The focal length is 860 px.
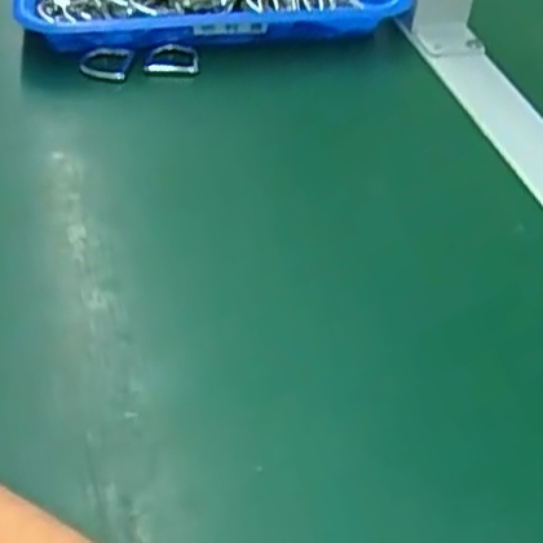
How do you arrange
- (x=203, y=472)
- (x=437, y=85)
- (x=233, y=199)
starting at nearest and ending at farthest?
(x=203, y=472) → (x=233, y=199) → (x=437, y=85)

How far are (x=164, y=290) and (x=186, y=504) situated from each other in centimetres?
11.3

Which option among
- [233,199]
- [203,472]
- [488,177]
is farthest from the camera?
[488,177]

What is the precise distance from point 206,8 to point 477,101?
17.7 cm

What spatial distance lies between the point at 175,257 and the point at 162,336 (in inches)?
2.23

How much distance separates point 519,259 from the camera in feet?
1.531

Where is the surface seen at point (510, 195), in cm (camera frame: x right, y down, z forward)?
(13.0, -4.1, 48.0)

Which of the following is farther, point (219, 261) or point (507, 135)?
point (507, 135)

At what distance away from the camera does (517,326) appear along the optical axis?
1.513 feet

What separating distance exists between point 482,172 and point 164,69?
7.79 inches

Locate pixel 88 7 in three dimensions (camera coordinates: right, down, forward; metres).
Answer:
(-0.115, -0.167, 0.530)

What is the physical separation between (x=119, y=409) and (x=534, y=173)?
0.286m

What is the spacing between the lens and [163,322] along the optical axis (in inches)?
14.88

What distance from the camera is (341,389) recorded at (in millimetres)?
435

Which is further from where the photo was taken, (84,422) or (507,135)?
(507,135)

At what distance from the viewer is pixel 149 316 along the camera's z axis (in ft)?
1.242

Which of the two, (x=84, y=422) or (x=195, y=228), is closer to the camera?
(x=84, y=422)

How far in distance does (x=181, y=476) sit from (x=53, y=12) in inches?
13.43

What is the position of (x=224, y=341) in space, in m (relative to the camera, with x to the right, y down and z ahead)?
(-0.022, 0.032, 0.391)

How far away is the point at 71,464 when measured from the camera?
31.9 cm

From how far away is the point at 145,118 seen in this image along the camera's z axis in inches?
18.93

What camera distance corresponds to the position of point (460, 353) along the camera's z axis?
45.8 cm

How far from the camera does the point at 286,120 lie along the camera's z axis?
1.604 feet
